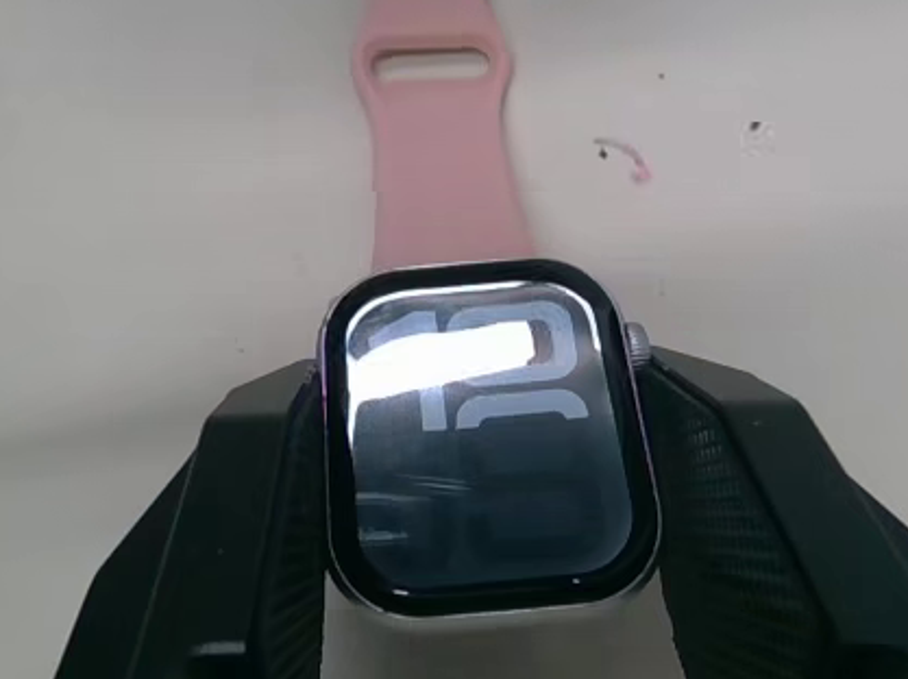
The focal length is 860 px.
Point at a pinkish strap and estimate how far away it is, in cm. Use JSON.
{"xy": [443, 175], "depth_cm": 12.8}
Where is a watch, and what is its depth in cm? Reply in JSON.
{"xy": [486, 447], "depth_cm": 8.8}
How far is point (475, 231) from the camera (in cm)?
12.3
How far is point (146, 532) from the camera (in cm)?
6.7
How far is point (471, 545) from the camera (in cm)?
8.3
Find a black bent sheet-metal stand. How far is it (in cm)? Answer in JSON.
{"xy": [771, 534], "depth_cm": 6.4}
